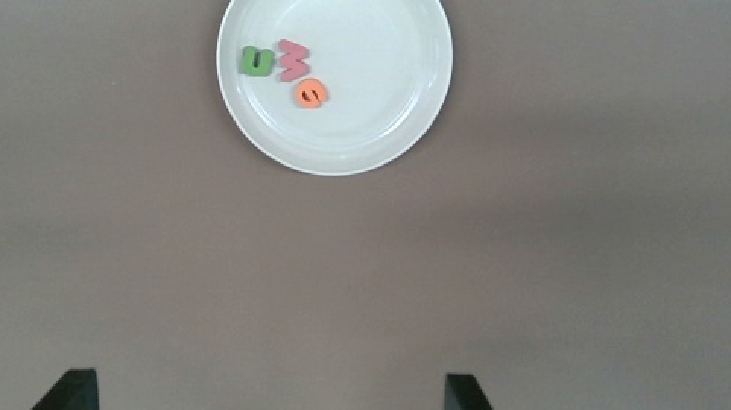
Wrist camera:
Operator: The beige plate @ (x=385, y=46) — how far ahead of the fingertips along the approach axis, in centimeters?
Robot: 36.1 centimeters
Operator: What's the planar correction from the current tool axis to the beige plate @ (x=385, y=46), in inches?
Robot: 2.9 inches to the right, 5.0 inches up
